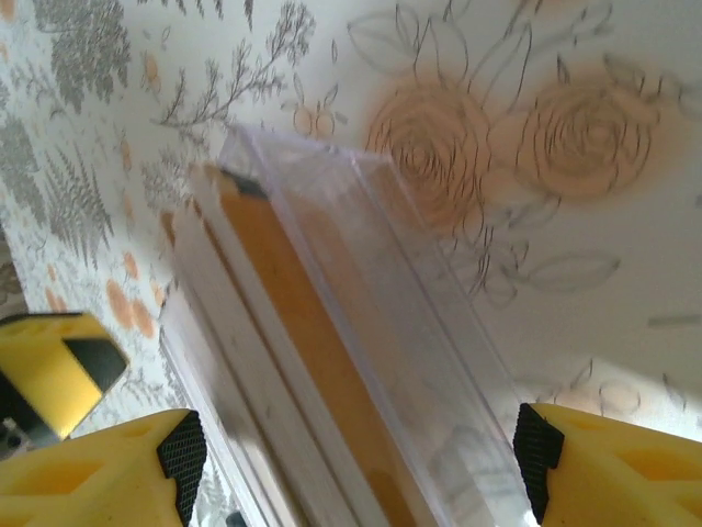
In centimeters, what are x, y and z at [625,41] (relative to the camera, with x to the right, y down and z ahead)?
(5.3, -4.4, 8.3)

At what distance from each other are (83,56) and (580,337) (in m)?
0.290

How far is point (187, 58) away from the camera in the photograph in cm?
18.0

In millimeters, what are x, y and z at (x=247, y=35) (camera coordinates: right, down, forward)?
(-38, -82, 153)

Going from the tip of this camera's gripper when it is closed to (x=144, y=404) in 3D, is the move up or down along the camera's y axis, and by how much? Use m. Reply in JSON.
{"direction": "down", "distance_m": 0.082}

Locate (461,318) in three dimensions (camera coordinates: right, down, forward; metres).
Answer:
(0.030, 0.016, 0.120)

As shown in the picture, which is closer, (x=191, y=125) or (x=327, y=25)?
(x=327, y=25)

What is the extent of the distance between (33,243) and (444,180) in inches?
19.67

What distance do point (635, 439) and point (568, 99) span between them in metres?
0.069

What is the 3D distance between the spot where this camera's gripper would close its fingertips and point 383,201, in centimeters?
5.9

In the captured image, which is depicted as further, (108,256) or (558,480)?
(108,256)

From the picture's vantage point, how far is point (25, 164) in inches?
15.30

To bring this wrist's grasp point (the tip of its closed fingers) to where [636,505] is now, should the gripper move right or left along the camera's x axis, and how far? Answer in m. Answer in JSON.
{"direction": "right", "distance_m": 0.036}

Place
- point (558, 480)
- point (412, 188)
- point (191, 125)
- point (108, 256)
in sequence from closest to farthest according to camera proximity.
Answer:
1. point (558, 480)
2. point (412, 188)
3. point (191, 125)
4. point (108, 256)

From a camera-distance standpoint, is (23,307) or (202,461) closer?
(202,461)

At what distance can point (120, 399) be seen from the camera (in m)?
0.397

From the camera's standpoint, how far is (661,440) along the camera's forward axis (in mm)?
71

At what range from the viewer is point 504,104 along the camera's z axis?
0.102m

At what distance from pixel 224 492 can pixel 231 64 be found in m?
0.267

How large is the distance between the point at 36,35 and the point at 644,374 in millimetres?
381

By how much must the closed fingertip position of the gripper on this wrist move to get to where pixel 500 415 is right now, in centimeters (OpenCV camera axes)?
(3.9, 0.6, 2.2)

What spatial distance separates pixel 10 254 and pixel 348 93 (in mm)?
671

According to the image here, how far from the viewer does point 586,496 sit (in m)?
0.068

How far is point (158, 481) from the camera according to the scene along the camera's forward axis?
0.246ft

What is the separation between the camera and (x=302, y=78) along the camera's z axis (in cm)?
14.1

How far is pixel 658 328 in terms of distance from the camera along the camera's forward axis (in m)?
0.093

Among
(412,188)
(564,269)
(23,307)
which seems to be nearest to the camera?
(564,269)
